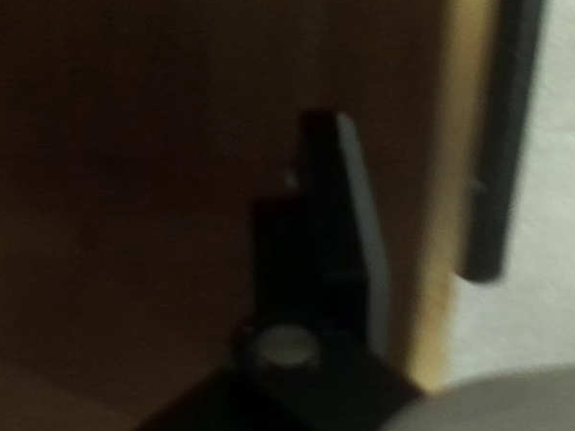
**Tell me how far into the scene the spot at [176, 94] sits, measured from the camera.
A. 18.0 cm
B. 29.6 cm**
B

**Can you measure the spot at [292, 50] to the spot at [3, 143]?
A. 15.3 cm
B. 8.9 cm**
B

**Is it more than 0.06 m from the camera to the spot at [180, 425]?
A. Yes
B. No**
A

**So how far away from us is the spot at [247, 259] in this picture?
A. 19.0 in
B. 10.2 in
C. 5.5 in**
B

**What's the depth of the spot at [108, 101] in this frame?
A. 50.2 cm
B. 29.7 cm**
B

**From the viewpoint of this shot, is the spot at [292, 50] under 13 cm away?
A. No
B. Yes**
A

